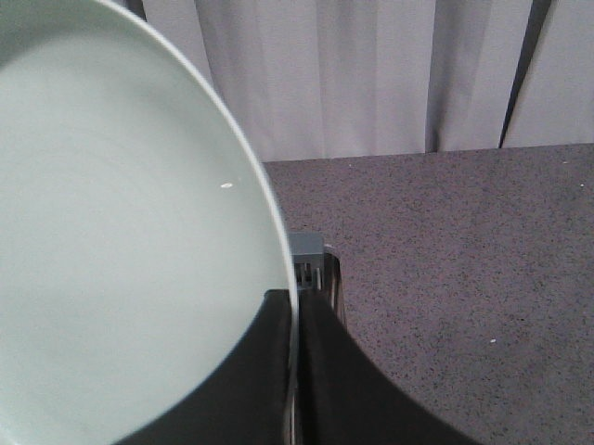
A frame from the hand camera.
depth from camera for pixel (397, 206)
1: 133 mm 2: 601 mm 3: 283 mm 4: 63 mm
2
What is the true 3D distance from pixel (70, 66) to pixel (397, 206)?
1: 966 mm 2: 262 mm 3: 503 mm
3
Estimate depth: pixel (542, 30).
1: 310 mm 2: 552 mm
2
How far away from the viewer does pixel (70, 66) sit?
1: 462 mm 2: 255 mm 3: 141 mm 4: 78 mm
3
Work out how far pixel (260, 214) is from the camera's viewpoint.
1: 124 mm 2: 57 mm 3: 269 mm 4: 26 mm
1
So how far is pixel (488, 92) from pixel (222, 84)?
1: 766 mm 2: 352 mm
2
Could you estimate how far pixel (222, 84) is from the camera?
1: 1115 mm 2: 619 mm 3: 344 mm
2
